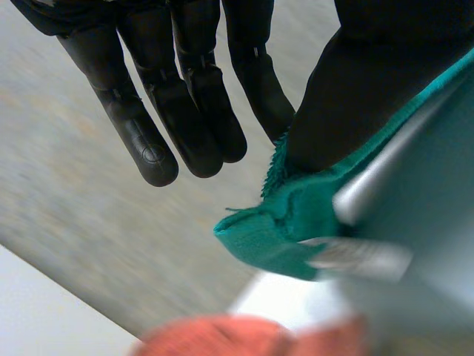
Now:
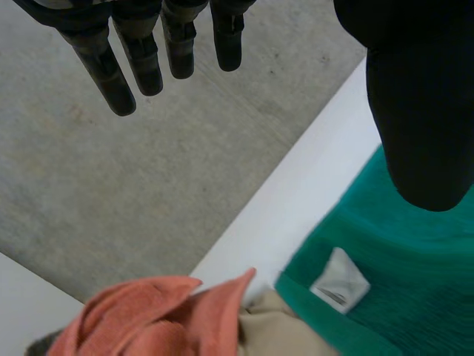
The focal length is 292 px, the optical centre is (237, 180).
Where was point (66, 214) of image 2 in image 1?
[104, 227]
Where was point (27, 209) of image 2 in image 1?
[64, 222]
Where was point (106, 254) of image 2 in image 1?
[147, 272]
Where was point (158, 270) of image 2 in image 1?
[205, 290]
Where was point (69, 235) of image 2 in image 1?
[108, 250]
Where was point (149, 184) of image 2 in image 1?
[194, 192]
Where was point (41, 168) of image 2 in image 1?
[78, 177]
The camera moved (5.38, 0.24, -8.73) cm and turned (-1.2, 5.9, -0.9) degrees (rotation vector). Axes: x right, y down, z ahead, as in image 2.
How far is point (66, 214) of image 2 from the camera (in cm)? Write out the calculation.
Same point in image 1: (104, 227)
Lens distortion: small
Without the rotation = (104, 227) rotated by (1.2, -5.9, 0.9) degrees = (66, 221)
Shift in y = 221 - 214 = 7 px, too small to triangulate
Depth ≈ 61.6 cm
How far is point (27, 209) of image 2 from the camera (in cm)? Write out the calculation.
Same point in image 1: (64, 222)
Lens distortion: small
Without the rotation = (64, 222) rotated by (1.2, -5.9, 0.9) degrees = (20, 215)
Shift in x = 20 - 27 = -7 px, too small to triangulate
Depth ≈ 60.0 cm
